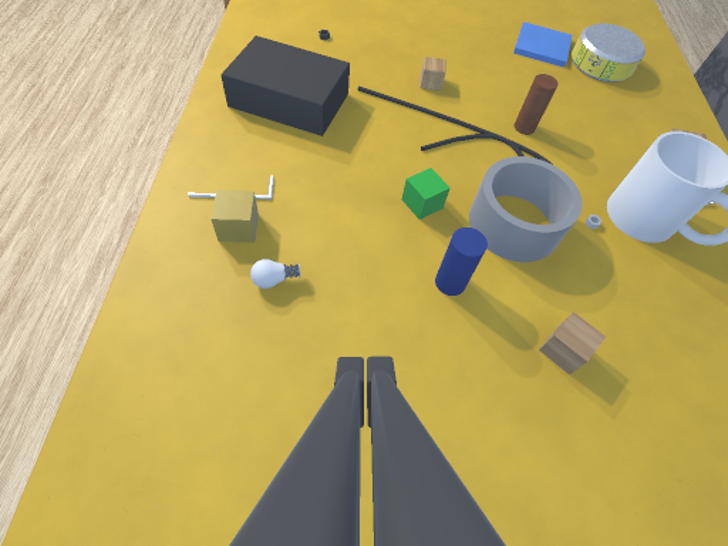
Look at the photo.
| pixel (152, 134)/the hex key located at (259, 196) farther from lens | pixel (152, 134) |
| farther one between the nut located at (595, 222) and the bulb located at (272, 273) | nut |
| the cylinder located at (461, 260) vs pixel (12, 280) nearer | cylinder located at (461, 260) |
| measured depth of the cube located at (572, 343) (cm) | 36 |
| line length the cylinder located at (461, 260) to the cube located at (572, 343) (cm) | 11 |
